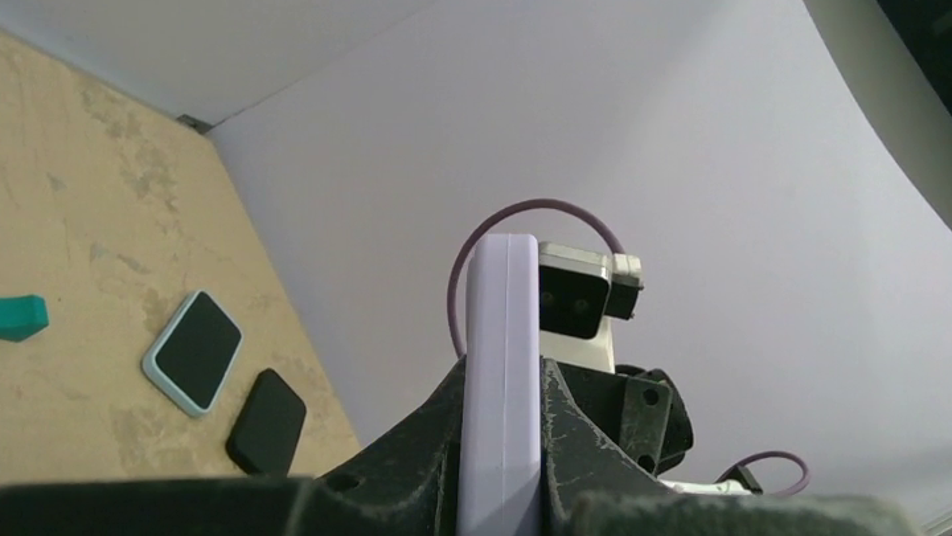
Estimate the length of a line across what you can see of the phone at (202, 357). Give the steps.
Physical span ≈ 7.5 cm
Opposite edges: (164, 330), (227, 374)
Span in pixels = √((227 − 164)² + (374 − 330)²) = 77 px
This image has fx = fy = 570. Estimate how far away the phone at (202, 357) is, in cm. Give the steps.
Distance from the camera = focal length × physical span ÷ span in pixels = 570 × 7.5 ÷ 77 = 55.5 cm
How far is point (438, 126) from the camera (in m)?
0.880
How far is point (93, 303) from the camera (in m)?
0.479
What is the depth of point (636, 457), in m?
0.246
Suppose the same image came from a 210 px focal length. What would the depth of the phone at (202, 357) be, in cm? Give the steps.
Distance from the camera = focal length × physical span ÷ span in pixels = 210 × 7.5 ÷ 77 = 20.5 cm
